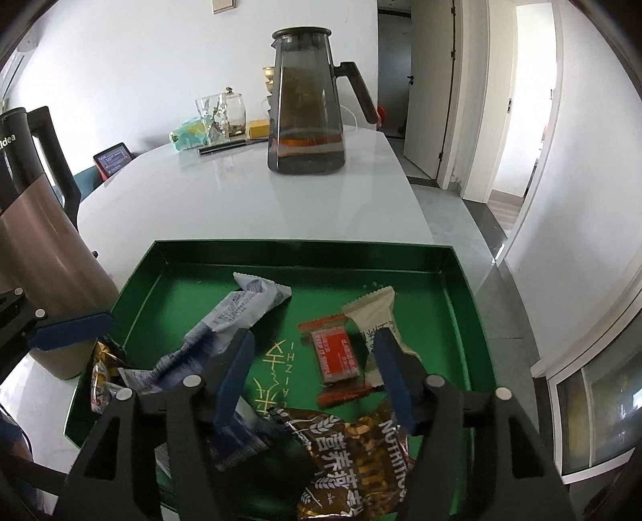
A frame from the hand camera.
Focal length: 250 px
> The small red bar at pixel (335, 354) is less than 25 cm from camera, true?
Yes.
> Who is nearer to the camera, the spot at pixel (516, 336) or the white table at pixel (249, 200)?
white table at pixel (249, 200)
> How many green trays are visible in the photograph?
One green tray
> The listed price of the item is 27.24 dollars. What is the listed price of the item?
The listed price is 27.24 dollars.
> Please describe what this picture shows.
The picture shows dark gripper jaws over a green tray of packaged items on a white table, with a tall dark transparent pitcher behind it and doorways in the background.
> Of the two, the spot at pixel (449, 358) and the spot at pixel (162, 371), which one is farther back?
spot at pixel (449, 358)
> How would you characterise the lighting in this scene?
Bright indoor lighting
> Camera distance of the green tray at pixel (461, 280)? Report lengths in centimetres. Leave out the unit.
17.6
